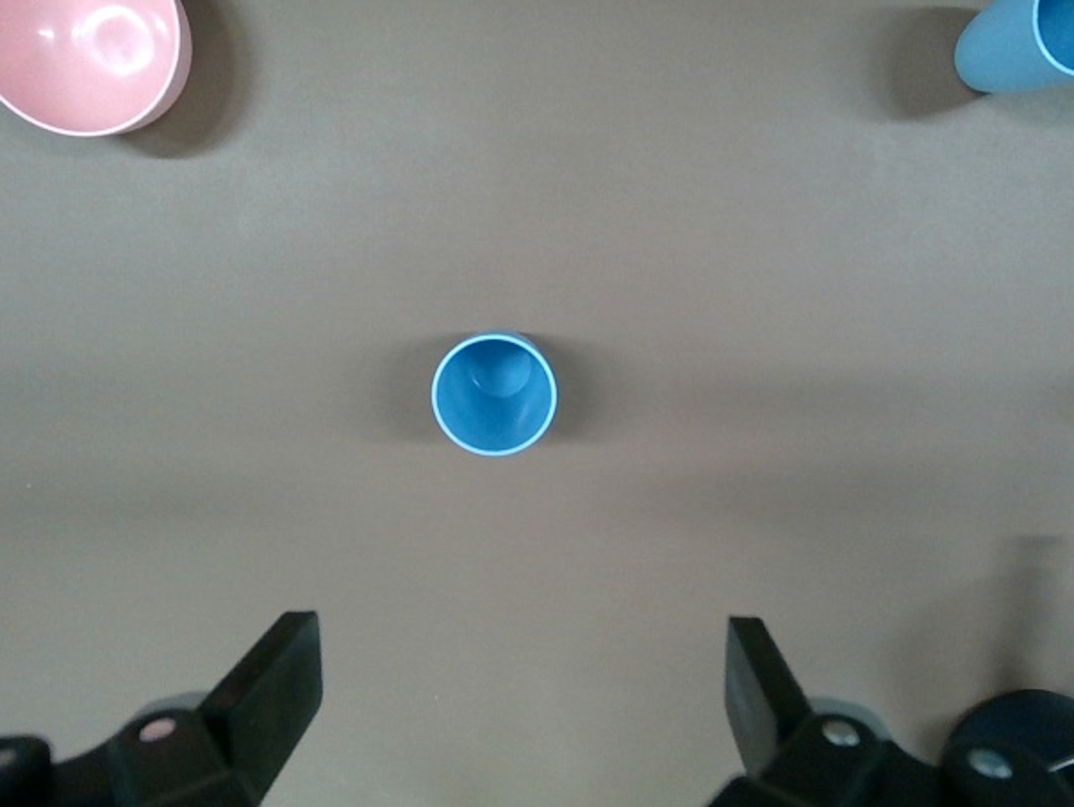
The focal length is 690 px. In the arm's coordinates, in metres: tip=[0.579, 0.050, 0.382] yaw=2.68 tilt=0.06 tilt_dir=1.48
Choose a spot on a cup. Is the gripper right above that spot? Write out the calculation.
Cup: at (493, 386)
Where the gripper would land: (544, 387)
Offset right in the picture ≈ -0.041 m
Offset up in the picture ≈ -0.008 m
Picture right, in the arm's axes = (cos(yaw), sin(yaw)) = (cos(2.68), sin(2.68)) = (-0.895, 0.445)
Picture up, in the arm's axes = (-sin(yaw), cos(yaw)) = (-0.445, -0.895)
Move = offset right × picture right + offset up × picture up = -0.041 × (-0.895, 0.445) + (-0.008) × (-0.445, -0.895) = (0.040, -0.011) m
New position = tip + move = (0.579, 0.050) + (0.040, -0.011) = (0.619, 0.039) m
Length of the move = √(0.040² + (-0.011)²) = 0.041 m
Lined up (within 0.02 m)? 0.041 ≥ 0.02, so no
